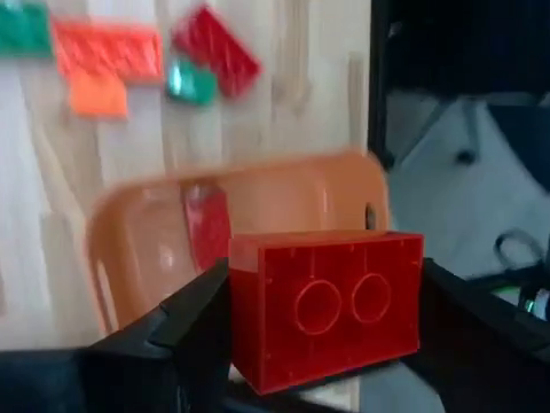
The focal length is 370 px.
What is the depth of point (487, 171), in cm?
156.0
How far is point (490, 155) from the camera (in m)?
1.55
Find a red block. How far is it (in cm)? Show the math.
Pixel: (325, 286)
Edge pixels: (232, 315), (417, 307)
Size in the image = √((417 - 232)² + (315 - 307)²) = 185 px
Actual size ≈ 4.7 cm
Depth = focal length × actual size / size in the image = 370 × 4.7 / 185 = 9.4 cm
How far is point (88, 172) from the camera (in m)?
0.27
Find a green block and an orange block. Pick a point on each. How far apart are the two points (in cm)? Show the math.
Green block: at (190, 79), depth ≈ 25.9 cm
Orange block: at (99, 95), depth ≈ 23.7 cm
Gap in the image plane ≈ 5.6 cm
Depth gap = 25.9 - 23.7 = 2.2 cm
Straight-line distance = √(gap in the image plane² + depth gap²) = √(5.6² + 2.2²) = 6.0 cm
